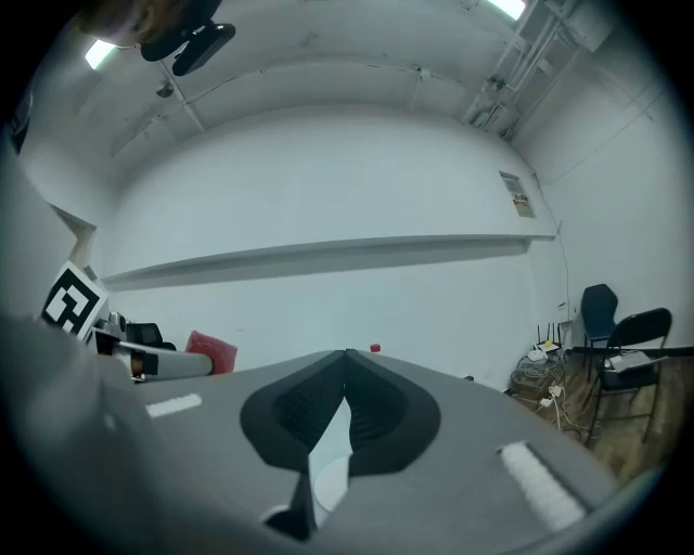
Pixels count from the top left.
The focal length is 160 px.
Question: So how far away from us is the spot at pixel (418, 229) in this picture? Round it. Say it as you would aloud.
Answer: ninety-nine centimetres

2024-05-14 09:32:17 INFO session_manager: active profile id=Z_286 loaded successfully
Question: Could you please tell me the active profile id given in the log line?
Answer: It is Z_286.

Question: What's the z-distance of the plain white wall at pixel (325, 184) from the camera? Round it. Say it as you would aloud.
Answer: one hundred three centimetres

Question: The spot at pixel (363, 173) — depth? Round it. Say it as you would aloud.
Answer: one hundred six centimetres

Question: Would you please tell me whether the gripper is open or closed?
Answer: The gripper's fingers appear to be closed, with their tips together.

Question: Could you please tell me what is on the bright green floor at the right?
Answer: The floor is actually brown, not green.

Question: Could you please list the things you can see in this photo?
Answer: I can see a gripper, white walls, chairs, tangled cables, a router with antennas, a black-and-white marker, a red item and ceiling lights.

